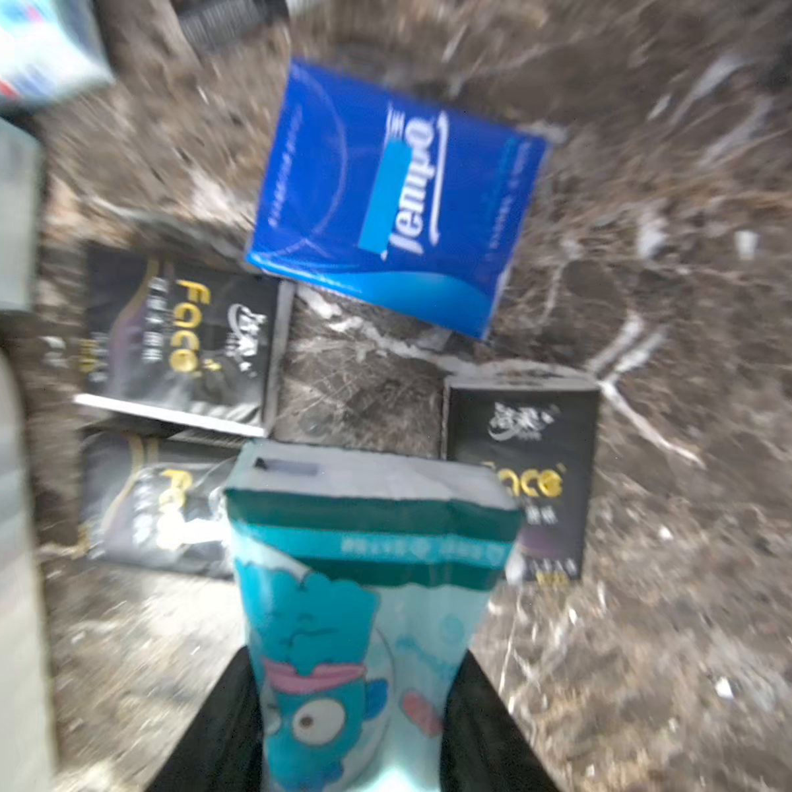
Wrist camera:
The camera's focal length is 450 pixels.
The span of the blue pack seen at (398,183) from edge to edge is 0.072 m.
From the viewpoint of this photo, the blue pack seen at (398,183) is 0.123 m away.
